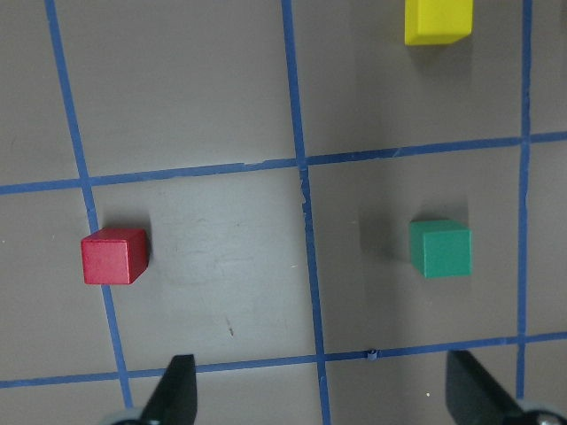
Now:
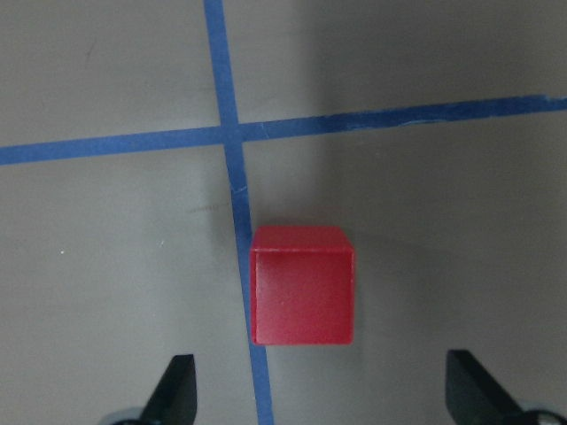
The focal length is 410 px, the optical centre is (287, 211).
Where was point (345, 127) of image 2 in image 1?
[142, 179]
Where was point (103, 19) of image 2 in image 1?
[17, 127]
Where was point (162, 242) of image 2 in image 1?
[53, 236]
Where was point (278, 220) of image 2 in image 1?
[112, 225]
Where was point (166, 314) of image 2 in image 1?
[57, 274]
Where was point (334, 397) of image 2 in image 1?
[150, 319]
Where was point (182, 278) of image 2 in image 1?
[64, 255]
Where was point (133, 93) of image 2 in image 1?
[34, 162]
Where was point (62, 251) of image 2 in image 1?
[2, 241]
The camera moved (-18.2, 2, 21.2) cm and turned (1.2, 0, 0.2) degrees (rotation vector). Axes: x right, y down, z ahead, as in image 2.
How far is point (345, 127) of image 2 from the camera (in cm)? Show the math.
In image 1: (142, 179)
Lens distortion: small
Corrected for the turn = (142, 179) rotated by (-1.2, 0, -0.2) degrees = (142, 188)
Shift in x = 142 - 345 = -203 px
Pixels from centre = 142 - 287 = -145 px
Depth = (focal length · move right - pixels from centre · move ahead) / shift = (410 · (-18.2) - (-145) · 21.2) / (-203) = (-7462 - (-3074)) / (-203) = -4388 / (-203) = 21.6 cm
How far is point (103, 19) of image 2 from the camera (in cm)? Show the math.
In image 1: (17, 127)
Lens distortion: small
Corrected for the turn = (17, 127) rotated by (-1.2, 0, -0.2) degrees = (18, 137)
Shift in y = 137 - 19 = 118 px
Pixels from centre = 137 - 211 = -74 px
Depth = (focal length · move down - pixels from centre · move ahead) / shift = (410 · 2 - (-74) · 21.2) / 118 = (820 - (-1568.8)) / 118 = 2388.8 / 118 = 20.2 cm
